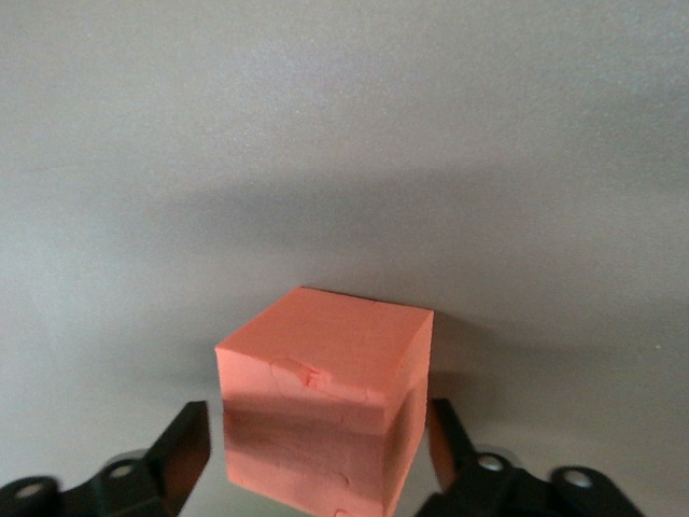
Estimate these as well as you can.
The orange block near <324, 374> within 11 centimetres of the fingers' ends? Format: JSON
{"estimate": true}
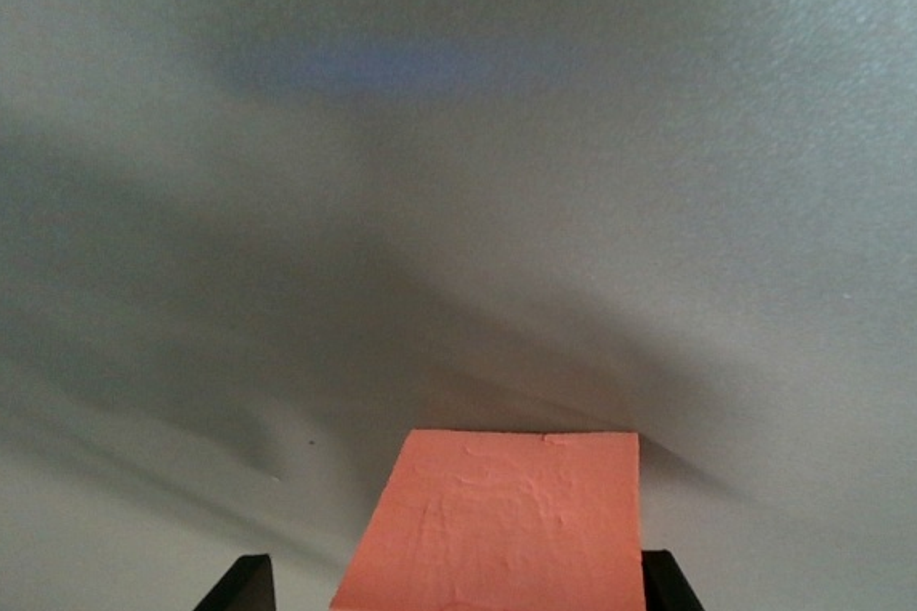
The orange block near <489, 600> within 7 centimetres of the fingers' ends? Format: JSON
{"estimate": true}
